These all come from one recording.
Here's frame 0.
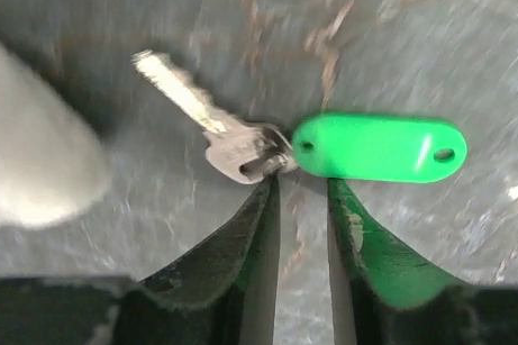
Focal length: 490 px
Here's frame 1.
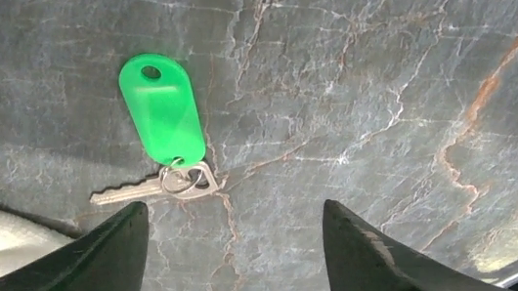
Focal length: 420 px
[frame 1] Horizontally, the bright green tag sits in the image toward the left.
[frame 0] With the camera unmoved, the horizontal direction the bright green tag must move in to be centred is left.
